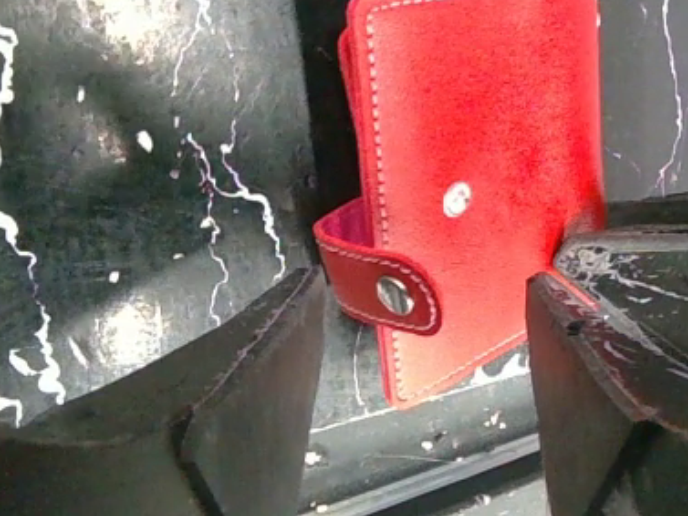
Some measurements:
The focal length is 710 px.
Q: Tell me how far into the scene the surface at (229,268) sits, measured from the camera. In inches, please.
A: 6.7 inches
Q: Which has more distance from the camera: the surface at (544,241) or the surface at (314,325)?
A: The surface at (544,241)
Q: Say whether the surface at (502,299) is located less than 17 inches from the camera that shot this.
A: Yes
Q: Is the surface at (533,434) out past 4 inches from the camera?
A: Yes
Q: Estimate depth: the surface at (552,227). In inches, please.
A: 7.7 inches
